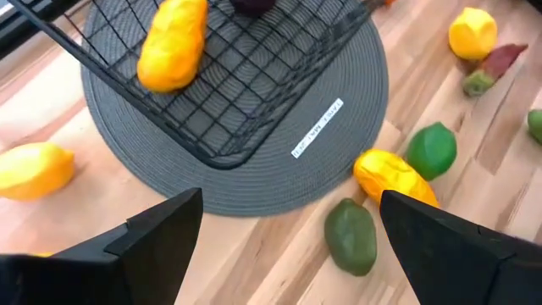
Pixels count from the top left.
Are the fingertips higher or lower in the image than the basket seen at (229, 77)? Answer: lower
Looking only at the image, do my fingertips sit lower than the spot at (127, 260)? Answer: no
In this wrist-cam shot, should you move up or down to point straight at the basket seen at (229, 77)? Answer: up
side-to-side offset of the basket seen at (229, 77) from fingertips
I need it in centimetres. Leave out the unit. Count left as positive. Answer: +6.2
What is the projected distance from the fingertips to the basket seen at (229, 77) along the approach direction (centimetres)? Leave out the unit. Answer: 24.3
